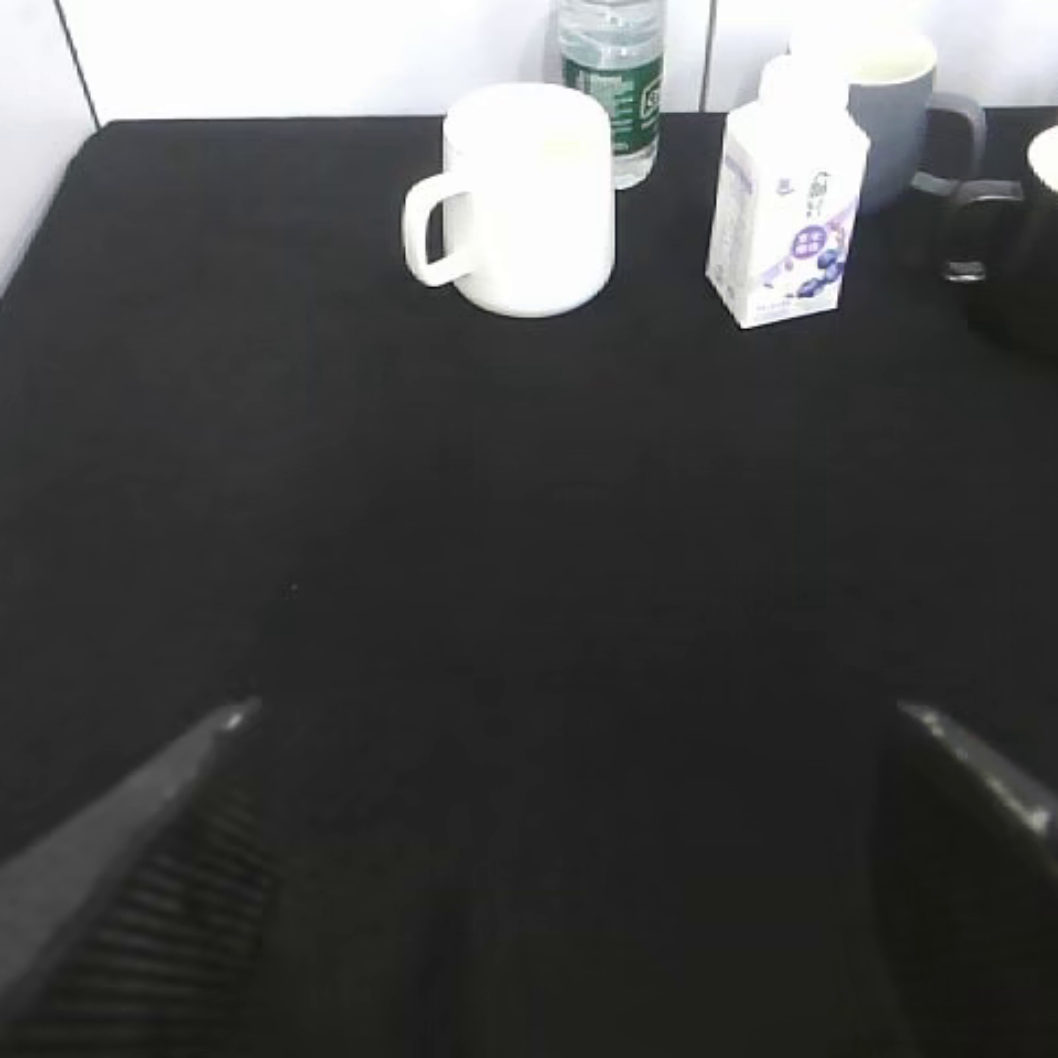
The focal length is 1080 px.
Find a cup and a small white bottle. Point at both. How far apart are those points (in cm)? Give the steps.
Cup: pixel (523, 188), depth ≈ 49.5 cm
Small white bottle: pixel (796, 153), depth ≈ 46.9 cm
Gap in the image plane ≈ 11.8 cm
Depth gap = 49.5 - 46.9 = 2.6 cm
Total distance = √(gap in the image plane² + depth gap²) = √(11.8² + 2.6²) = 12.1 cm
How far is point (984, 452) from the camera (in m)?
0.47
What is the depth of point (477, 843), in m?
0.35
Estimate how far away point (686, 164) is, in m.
0.64
